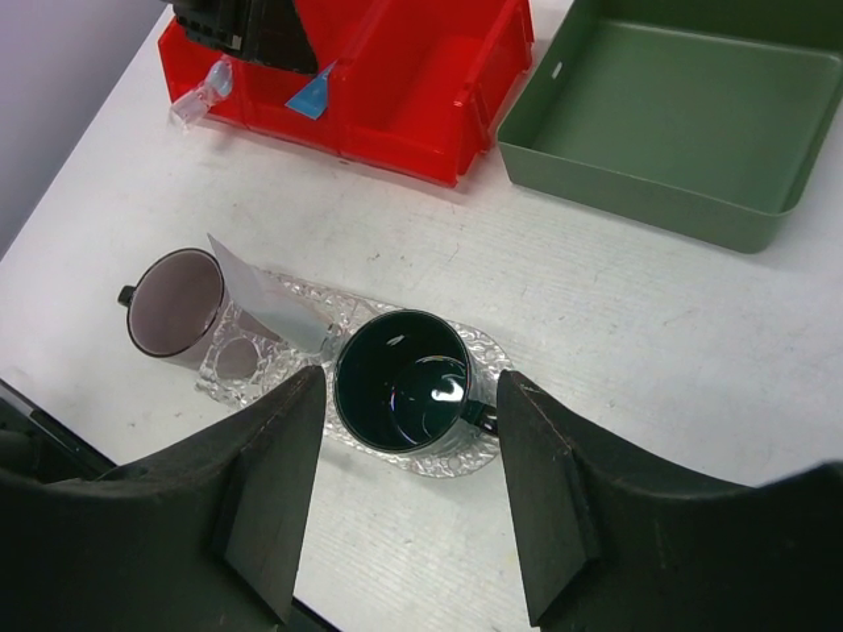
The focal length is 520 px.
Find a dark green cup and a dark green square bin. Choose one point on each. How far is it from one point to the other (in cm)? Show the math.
Dark green cup: pixel (408, 382), depth ≈ 38.9 cm
Dark green square bin: pixel (675, 115), depth ≈ 40.6 cm
Gap in the image plane ≈ 29.6 cm
Depth gap = 40.6 - 38.9 = 1.7 cm
Total distance = √(gap in the image plane² + depth gap²) = √(29.6² + 1.7²) = 29.6 cm
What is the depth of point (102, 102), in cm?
71.2
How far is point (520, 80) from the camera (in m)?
0.463
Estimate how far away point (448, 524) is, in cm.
36.1
